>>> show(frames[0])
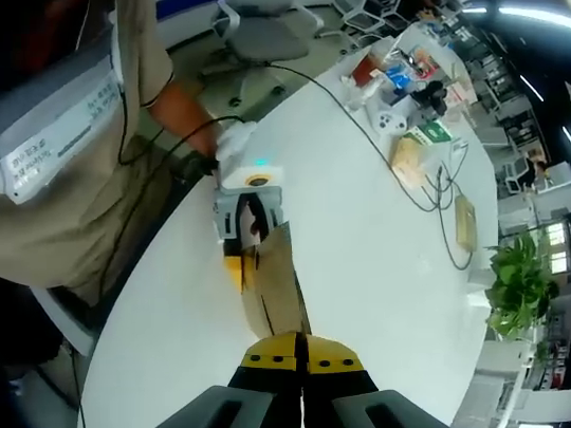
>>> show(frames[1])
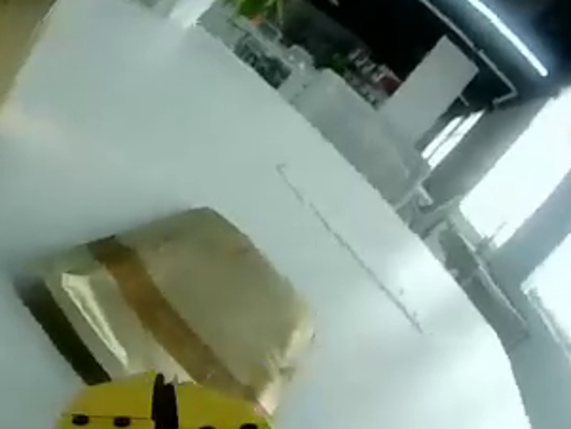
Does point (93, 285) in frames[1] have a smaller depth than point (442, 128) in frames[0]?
yes
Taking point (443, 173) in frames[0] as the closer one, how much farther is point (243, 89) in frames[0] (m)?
roughly 0.667 m
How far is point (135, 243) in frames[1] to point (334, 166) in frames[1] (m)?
roughly 0.731 m
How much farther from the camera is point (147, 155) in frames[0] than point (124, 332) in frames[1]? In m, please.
0.258 m
